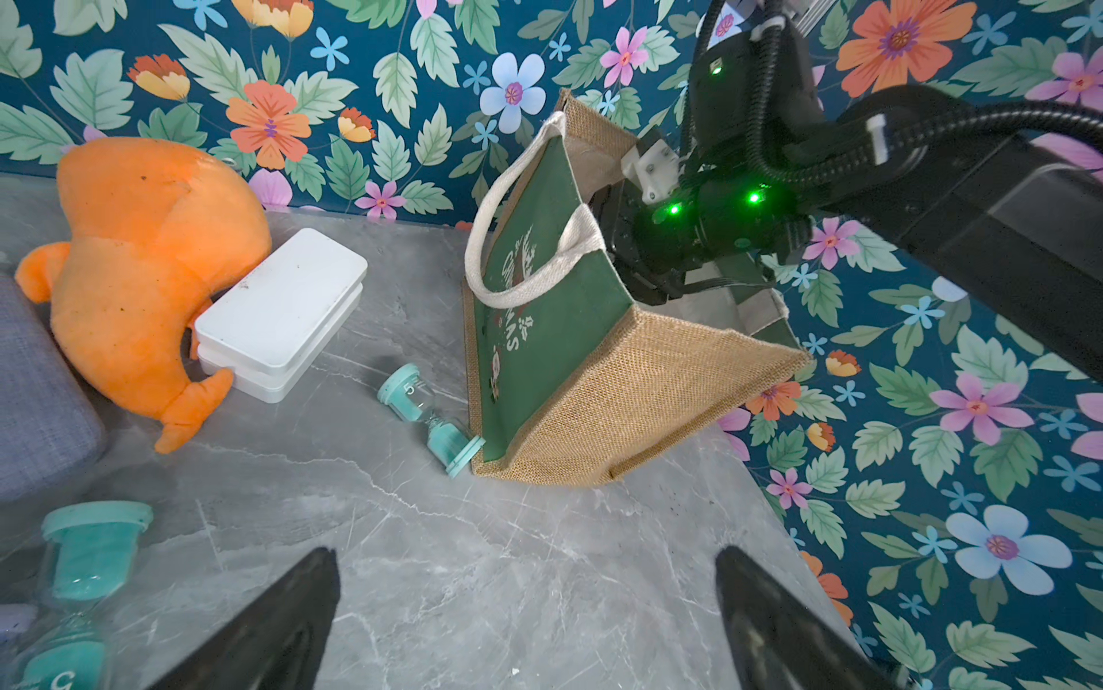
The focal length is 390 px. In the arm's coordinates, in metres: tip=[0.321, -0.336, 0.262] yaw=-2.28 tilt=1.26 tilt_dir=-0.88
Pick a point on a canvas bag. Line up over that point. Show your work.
Canvas bag: pixel (627, 382)
Spot straight below the gripper: (354, 669)
Offset right in the picture ≈ 0.115 m
Offset up in the picture ≈ 0.145 m
Picture right, in the arm's axes = (cos(yaw), sin(yaw)) = (cos(-2.28), sin(-2.28)) = (-0.651, -0.759)
Picture up, in the arm's axes = (-sin(yaw), cos(yaw)) = (0.759, -0.651)
Move = offset right × picture right + offset up × picture up = 0.115 × (-0.651, -0.759) + 0.145 × (0.759, -0.651) = (0.035, -0.182) m
Target = tip + move = (0.321, -0.336) + (0.035, -0.182) = (0.356, -0.518) m
Length of the move = √(0.035² + (-0.182)²) = 0.185 m
Lined up to begin with (within 0.02 m)? 0.185 ≥ 0.02, so no
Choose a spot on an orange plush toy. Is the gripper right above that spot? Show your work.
Orange plush toy: pixel (142, 263)
Spot straight below the gripper: (354, 669)
Offset right in the picture ≈ -0.210 m
Offset up in the picture ≈ 0.191 m
Picture right, in the arm's axes = (cos(yaw), sin(yaw)) = (cos(-2.28), sin(-2.28)) = (-0.651, -0.759)
Picture up, in the arm's axes = (-sin(yaw), cos(yaw)) = (0.759, -0.651)
Move = offset right × picture right + offset up × picture up = -0.210 × (-0.651, -0.759) + 0.191 × (0.759, -0.651) = (0.282, 0.035) m
Target = tip + move = (0.321, -0.336) + (0.282, 0.035) = (0.603, -0.301) m
Length of the move = √(0.282² + 0.035²) = 0.284 m
Lined up (within 0.02 m)? 0.284 ≥ 0.02, so no
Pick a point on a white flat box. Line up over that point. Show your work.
White flat box: pixel (281, 311)
Spot straight below the gripper: (354, 669)
Offset right in the picture ≈ -0.127 m
Offset up in the picture ≈ 0.200 m
Picture right, in the arm's axes = (cos(yaw), sin(yaw)) = (cos(-2.28), sin(-2.28)) = (-0.651, -0.759)
Picture up, in the arm's axes = (-sin(yaw), cos(yaw)) = (0.759, -0.651)
Move = offset right × picture right + offset up × picture up = -0.127 × (-0.651, -0.759) + 0.200 × (0.759, -0.651) = (0.234, -0.034) m
Target = tip + move = (0.321, -0.336) + (0.234, -0.034) = (0.555, -0.370) m
Length of the move = √(0.234² + (-0.034)²) = 0.236 m
Lined up to begin with (within 0.02 m)? 0.236 ≥ 0.02, so no
